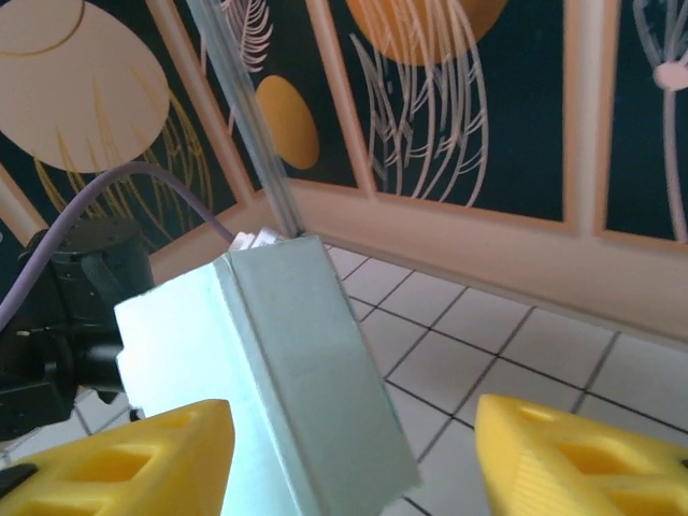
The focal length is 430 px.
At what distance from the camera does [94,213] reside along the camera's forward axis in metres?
0.700

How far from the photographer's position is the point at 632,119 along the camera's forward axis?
0.395 meters

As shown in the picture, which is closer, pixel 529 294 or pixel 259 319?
pixel 259 319

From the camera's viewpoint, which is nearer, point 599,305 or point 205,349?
point 205,349

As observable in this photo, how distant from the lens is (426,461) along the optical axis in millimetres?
433

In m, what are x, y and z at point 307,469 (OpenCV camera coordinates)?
(-0.011, 0.065, 0.133)

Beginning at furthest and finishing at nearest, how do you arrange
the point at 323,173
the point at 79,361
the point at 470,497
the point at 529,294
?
the point at 323,173 → the point at 529,294 → the point at 470,497 → the point at 79,361

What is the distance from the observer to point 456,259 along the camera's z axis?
668mm

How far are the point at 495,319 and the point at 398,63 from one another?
35.7cm

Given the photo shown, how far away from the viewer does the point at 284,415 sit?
0.136m

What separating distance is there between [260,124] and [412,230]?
377mm

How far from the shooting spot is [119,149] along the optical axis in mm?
705

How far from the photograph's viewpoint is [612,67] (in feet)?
1.258

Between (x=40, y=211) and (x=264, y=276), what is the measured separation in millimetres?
669

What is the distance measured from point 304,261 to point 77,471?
0.108m

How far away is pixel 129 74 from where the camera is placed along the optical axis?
2.258 feet

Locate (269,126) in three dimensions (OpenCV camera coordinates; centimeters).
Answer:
(-14.7, -26.9, 83.6)

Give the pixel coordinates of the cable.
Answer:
[105, 181]
